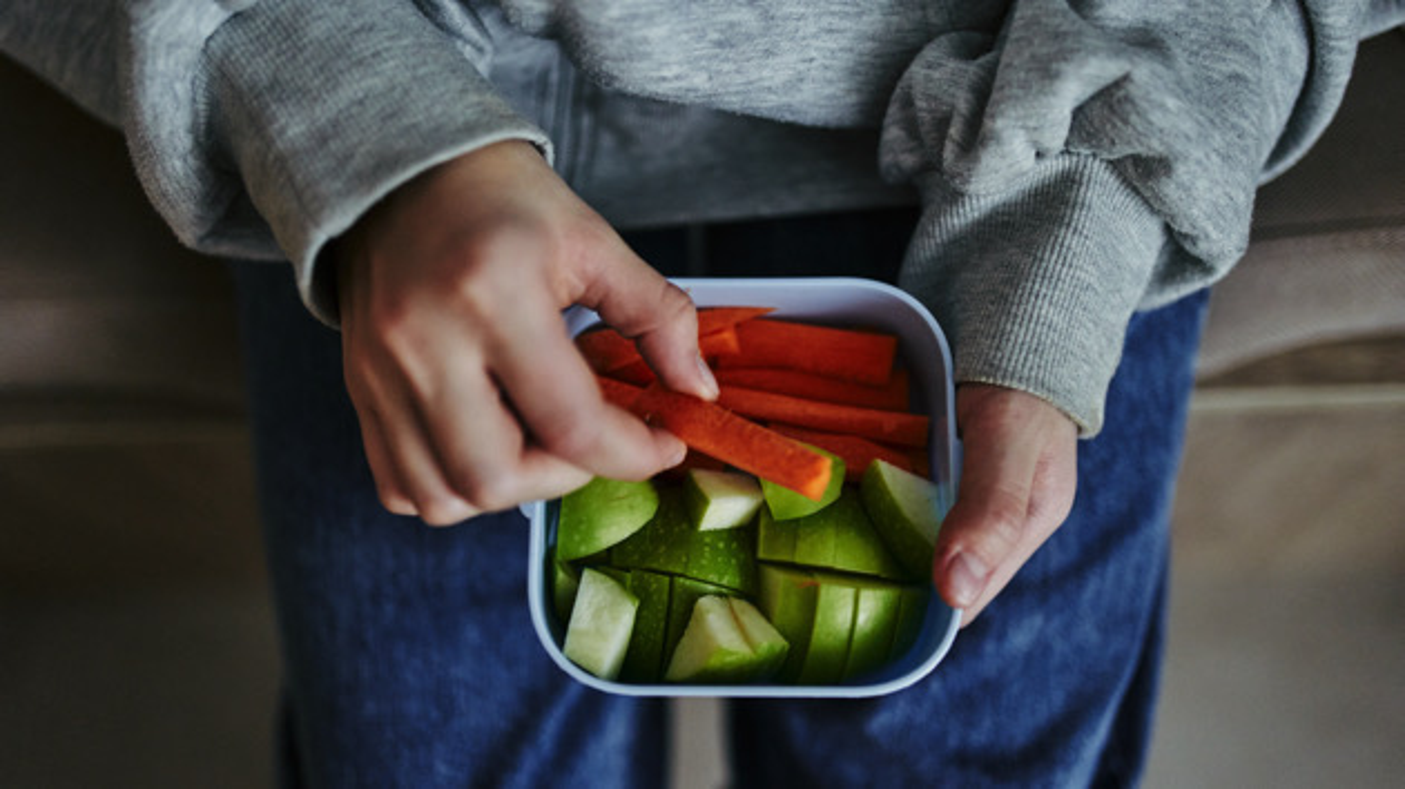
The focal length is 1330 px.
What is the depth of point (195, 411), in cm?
62.6
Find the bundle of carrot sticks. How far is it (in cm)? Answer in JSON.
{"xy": [777, 397], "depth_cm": 46.3}
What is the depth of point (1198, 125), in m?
0.413
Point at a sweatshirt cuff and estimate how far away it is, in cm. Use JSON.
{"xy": [1038, 279], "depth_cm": 43.4}
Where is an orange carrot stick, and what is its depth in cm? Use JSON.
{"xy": [828, 415], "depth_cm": 46.2}
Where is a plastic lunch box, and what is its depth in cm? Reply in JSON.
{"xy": [942, 458], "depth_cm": 45.5}
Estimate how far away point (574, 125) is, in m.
0.498
